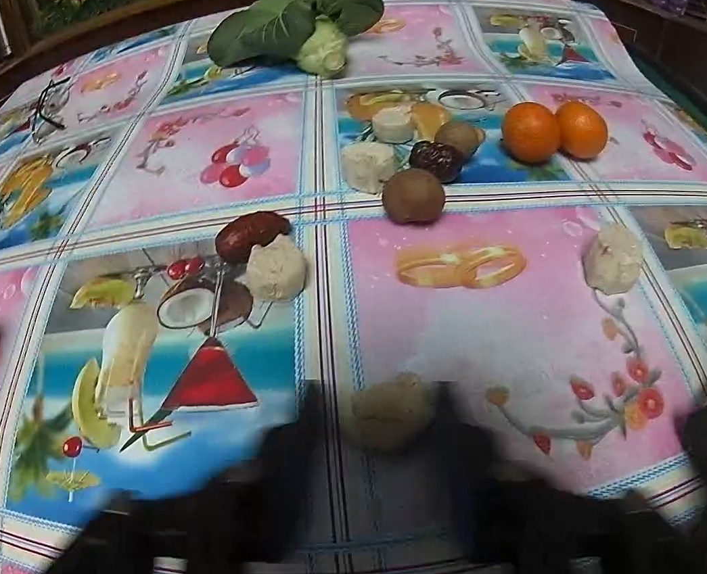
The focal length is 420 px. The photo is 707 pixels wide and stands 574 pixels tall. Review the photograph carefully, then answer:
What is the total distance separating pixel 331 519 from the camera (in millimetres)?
101

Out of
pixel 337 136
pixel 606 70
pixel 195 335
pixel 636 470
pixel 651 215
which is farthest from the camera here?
pixel 606 70

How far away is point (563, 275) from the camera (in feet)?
0.488

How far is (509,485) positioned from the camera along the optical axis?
0.241 ft

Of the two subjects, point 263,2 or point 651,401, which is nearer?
point 651,401

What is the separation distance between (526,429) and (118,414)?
0.133 m

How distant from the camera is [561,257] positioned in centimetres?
15.4

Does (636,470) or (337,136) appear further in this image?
(337,136)

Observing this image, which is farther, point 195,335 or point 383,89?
point 383,89

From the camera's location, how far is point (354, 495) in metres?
0.105

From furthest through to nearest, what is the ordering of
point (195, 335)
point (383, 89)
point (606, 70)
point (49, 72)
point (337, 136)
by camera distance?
point (49, 72) → point (606, 70) → point (383, 89) → point (337, 136) → point (195, 335)

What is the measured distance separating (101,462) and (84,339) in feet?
0.178

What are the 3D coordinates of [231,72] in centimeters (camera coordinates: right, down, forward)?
(-10.3, -17.6, 30.2)

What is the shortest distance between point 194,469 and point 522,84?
0.309 metres

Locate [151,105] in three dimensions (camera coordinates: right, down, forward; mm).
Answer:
(-160, -140, 277)

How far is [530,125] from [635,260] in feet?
0.284

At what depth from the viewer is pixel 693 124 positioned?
24.0cm

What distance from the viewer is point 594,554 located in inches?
2.25

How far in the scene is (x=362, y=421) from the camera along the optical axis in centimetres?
10.9

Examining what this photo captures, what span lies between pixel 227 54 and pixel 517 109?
0.234m

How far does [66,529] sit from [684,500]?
0.200m

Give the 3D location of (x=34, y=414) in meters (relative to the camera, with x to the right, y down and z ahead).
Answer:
(-0.125, 0.049, 0.122)

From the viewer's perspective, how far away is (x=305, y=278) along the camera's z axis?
0.150 meters
